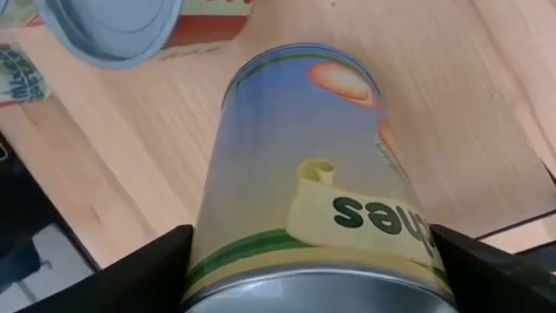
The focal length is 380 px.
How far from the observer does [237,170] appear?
0.099m

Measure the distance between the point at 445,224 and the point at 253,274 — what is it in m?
0.115

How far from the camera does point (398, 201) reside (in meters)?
0.089

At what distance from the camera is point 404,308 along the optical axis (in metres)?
0.085

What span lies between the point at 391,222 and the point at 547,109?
0.794 feet

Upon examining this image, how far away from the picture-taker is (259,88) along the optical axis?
0.405ft

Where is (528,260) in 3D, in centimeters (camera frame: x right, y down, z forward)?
(10.9, 4.5, 16.1)

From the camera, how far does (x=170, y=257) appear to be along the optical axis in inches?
3.33

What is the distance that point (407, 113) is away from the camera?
15.0 centimetres

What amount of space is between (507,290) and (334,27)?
0.111 m

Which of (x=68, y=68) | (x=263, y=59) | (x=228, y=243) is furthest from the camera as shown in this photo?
(x=68, y=68)

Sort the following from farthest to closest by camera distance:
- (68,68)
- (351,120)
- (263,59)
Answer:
1. (68,68)
2. (263,59)
3. (351,120)

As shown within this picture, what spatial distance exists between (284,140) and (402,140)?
0.071 metres

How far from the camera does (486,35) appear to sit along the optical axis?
25.7cm

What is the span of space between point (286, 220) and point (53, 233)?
47.6cm

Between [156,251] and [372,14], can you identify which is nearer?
[156,251]

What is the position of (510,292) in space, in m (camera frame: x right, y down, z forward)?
(0.045, 0.026, 0.071)

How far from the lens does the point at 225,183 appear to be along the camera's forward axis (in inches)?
3.87

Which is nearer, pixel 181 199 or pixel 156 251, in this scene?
pixel 156 251

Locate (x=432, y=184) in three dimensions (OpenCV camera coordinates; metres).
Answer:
(0.063, 0.012, 0.155)

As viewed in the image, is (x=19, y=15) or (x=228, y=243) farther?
(x=19, y=15)

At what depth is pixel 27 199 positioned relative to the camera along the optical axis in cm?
45.2

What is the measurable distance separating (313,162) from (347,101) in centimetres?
3.3
